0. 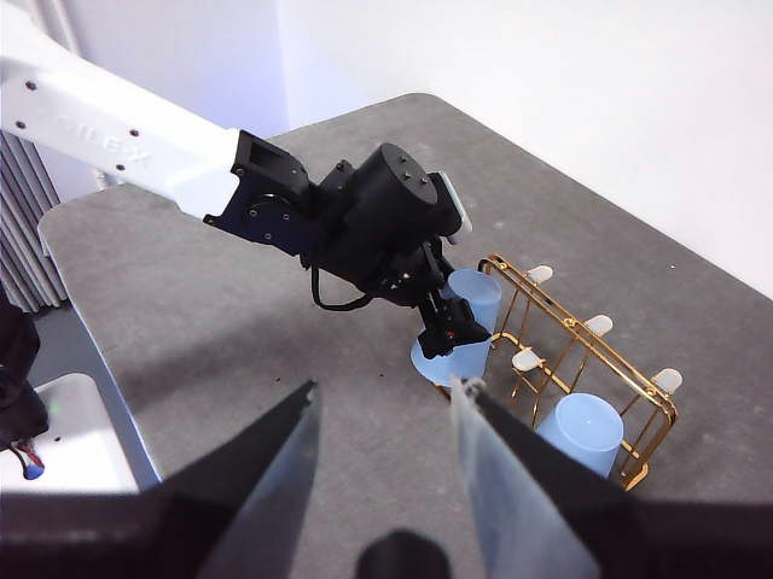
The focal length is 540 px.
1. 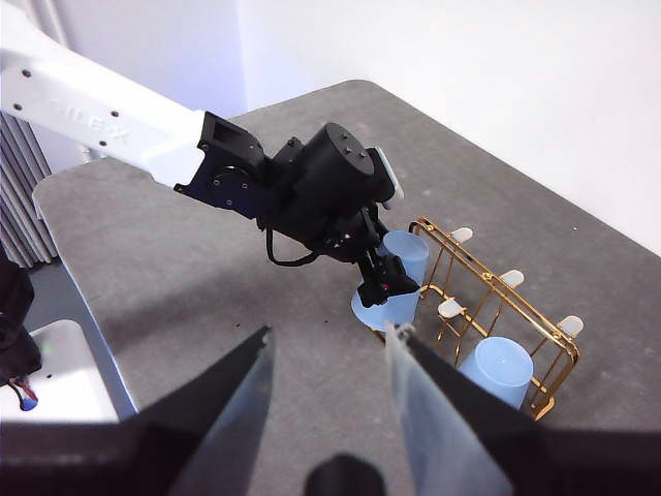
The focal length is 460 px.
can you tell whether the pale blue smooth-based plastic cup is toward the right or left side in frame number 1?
Right.
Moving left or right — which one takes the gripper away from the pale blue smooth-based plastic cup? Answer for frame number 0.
Left.
